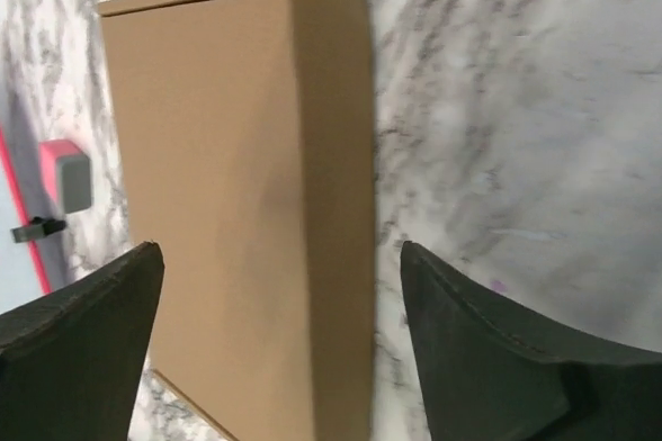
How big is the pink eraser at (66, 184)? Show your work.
Actual size ≈ 5.4 cm
Opposite edges: (63, 140), (68, 212)
Apparent size = √((68 - 63)² + (212 - 140)²) = 72 px
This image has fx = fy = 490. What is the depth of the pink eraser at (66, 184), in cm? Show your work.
Distance from the camera = focal length × actual size / apparent size = 490 × 5.4 / 72 = 36.8 cm
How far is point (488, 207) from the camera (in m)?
0.144
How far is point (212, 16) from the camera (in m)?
0.161
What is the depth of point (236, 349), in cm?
20.3
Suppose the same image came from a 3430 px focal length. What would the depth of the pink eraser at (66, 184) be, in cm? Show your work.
Distance from the camera = focal length × actual size / apparent size = 3430 × 5.4 / 72 = 257.2 cm
